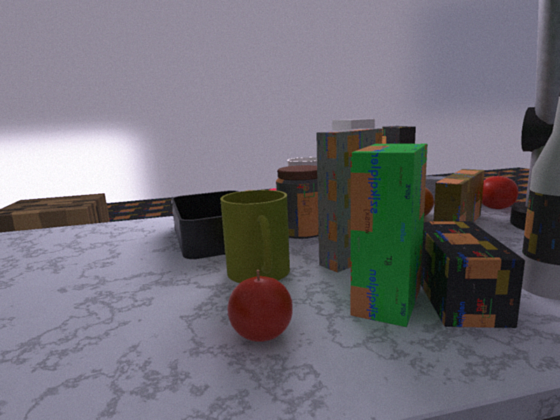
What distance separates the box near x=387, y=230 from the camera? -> 353 mm
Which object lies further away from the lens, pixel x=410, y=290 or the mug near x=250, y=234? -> The mug near x=250, y=234
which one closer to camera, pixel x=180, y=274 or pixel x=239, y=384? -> Pixel x=239, y=384
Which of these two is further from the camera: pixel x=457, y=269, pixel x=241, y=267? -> Pixel x=241, y=267
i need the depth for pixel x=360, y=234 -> 367 mm
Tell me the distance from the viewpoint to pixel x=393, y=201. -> 344 mm
